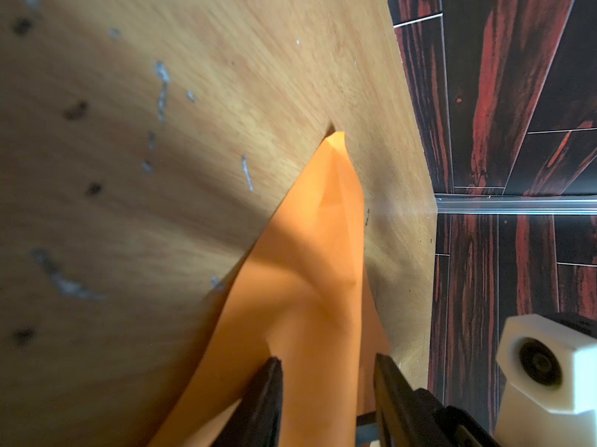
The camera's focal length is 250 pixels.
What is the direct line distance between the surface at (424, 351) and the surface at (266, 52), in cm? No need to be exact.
~57 cm
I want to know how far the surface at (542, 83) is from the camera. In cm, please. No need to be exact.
Roughly 29 cm.
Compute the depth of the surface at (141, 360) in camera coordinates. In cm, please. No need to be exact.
6 cm, roughly.
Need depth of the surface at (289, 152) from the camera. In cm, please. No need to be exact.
The camera is 11 cm from the surface at (289, 152).
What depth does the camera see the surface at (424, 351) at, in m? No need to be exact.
Its depth is about 0.49 m.
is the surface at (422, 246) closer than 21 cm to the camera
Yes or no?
No
